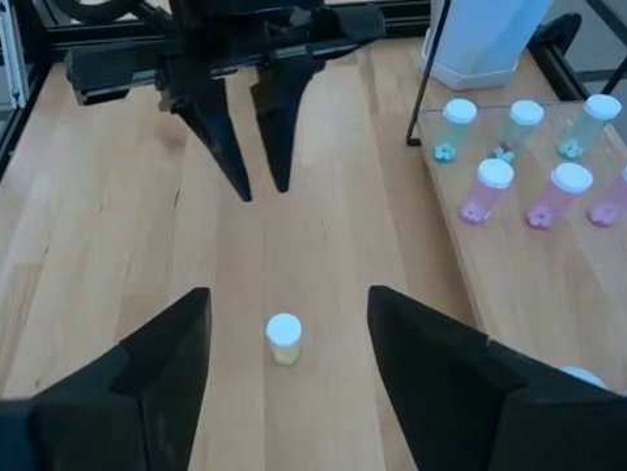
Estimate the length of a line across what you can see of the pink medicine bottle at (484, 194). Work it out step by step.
True size ~ 6.4 cm
Opposite edges: (470, 223), (502, 160)
Apparent size = sqrt((502 - 470)**2 + (223 - 160)**2) = 71 px
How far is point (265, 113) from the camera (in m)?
0.261
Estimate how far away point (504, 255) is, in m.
0.366
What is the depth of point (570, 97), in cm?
51.2
